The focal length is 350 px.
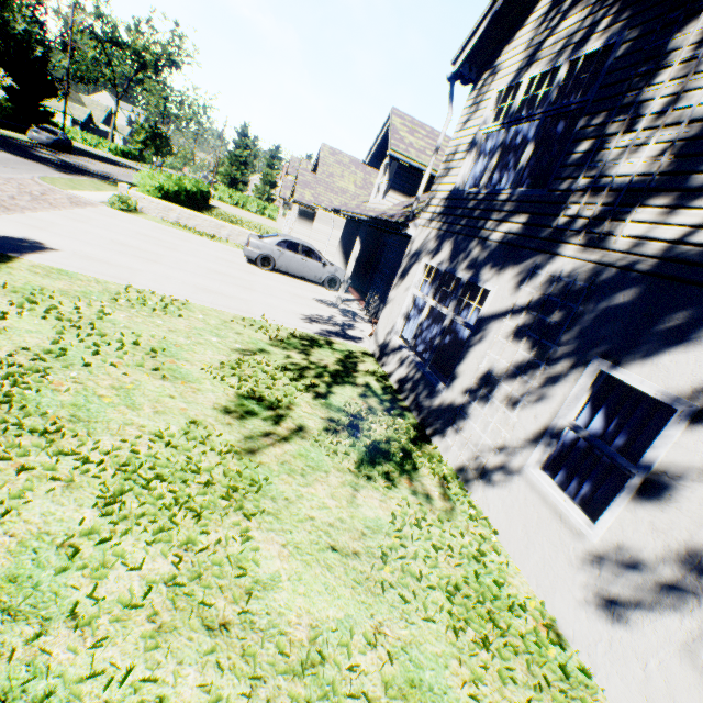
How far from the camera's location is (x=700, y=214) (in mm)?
3301

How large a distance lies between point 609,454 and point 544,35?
6.96 m

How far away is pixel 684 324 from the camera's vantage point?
3.21m

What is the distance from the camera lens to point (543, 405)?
4371 mm

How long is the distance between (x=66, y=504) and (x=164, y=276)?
25.5 ft

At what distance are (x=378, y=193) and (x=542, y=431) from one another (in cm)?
1220

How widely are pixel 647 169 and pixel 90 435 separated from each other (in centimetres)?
666

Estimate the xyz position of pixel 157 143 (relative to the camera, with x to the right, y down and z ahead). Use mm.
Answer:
(-34007, -36512, 61656)

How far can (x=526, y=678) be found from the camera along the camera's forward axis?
3014mm

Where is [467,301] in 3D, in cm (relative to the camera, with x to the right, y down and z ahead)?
(221, -95, 670)

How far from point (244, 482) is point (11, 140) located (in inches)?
1466

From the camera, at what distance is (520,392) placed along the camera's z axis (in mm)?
4742

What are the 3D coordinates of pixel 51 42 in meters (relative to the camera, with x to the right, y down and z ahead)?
(-27.64, -28.45, 32.34)

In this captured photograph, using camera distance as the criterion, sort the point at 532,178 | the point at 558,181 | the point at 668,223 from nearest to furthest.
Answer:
the point at 668,223
the point at 558,181
the point at 532,178

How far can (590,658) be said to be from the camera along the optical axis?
3283 mm

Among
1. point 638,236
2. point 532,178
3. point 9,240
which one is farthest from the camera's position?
point 9,240

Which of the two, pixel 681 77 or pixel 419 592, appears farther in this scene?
pixel 681 77

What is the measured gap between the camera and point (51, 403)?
13.0ft

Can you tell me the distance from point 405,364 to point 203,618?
596cm

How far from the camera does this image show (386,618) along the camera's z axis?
120 inches

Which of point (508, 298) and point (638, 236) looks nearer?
point (638, 236)

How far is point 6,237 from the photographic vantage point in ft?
26.3

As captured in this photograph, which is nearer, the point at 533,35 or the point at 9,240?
the point at 533,35
